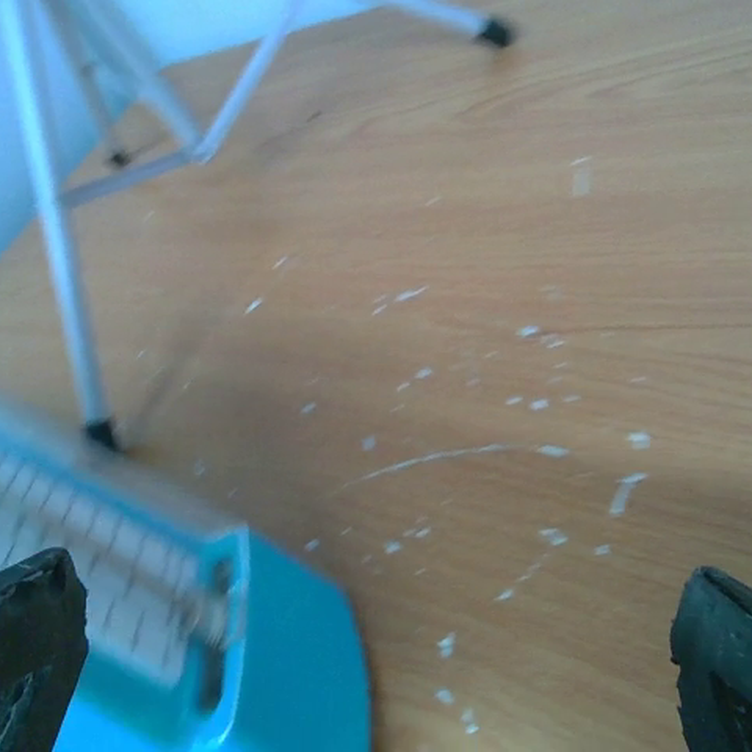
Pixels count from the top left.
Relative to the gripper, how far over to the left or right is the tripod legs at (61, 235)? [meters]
0.187 meters left
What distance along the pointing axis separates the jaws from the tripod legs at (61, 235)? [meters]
0.279 meters
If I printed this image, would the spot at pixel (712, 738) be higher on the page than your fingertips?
no
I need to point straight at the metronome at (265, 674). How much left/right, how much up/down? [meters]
0.036 meters left and 0.099 meters down
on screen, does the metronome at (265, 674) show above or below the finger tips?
below
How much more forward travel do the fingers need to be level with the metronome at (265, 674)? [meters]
0.055 meters
